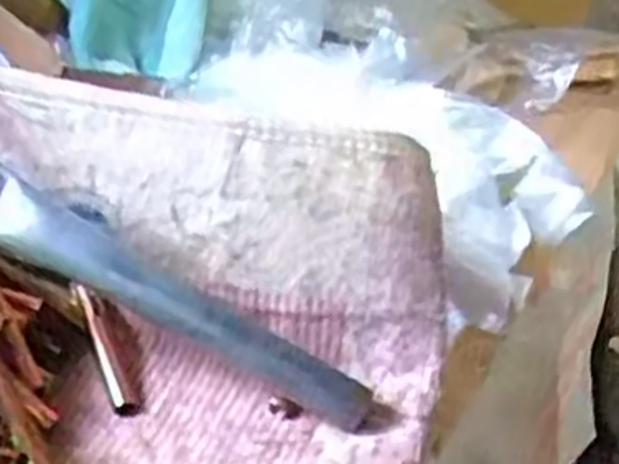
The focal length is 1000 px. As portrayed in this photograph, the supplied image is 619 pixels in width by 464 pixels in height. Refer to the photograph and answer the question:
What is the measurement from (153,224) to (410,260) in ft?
0.43

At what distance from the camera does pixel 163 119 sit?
0.51 meters

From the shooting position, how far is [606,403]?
115.6 centimetres

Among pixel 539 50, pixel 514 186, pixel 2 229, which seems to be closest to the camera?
pixel 2 229

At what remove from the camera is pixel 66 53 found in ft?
2.52

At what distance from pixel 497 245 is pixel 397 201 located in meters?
0.14

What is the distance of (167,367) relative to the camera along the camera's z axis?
53.3 cm

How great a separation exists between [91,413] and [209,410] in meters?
0.06

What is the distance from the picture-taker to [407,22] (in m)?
0.90

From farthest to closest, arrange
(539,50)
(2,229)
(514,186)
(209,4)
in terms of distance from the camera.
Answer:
(539,50)
(209,4)
(514,186)
(2,229)

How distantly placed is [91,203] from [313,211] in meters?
0.11

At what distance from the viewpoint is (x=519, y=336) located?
668 mm

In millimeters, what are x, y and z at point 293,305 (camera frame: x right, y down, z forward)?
(-7, 38, 512)

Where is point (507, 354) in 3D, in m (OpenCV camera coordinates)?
(0.132, 0.082, 0.651)

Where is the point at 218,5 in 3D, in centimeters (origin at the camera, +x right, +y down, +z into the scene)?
(-6.9, -17.4, 78.9)

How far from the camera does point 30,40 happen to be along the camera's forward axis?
66.7 centimetres

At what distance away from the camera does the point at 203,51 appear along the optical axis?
0.77m

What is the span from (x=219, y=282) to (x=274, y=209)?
53 millimetres

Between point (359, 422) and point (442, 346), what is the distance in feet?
0.20

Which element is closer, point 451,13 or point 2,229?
point 2,229

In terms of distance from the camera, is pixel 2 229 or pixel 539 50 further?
pixel 539 50

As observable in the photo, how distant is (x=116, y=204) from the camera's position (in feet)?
1.70
